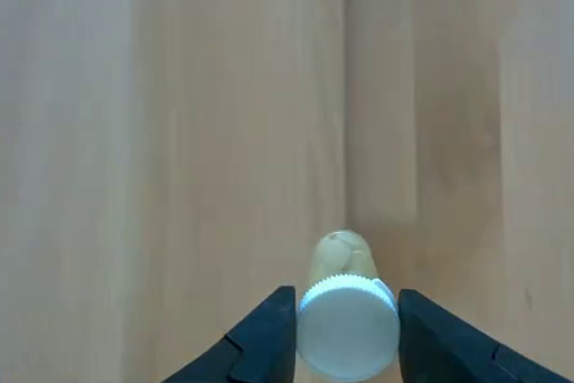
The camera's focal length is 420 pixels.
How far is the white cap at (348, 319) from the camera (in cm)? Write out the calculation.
True size ≈ 2.5 cm
Edge pixels: (348, 275), (348, 382)
Size in the image = 382 − 275 = 107 px
Distance from the camera = focal length × true size / size in the image = 420 × 2.5 / 107 = 9.8 cm
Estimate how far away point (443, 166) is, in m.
0.258
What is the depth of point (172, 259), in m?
0.218
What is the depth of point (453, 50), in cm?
26.2
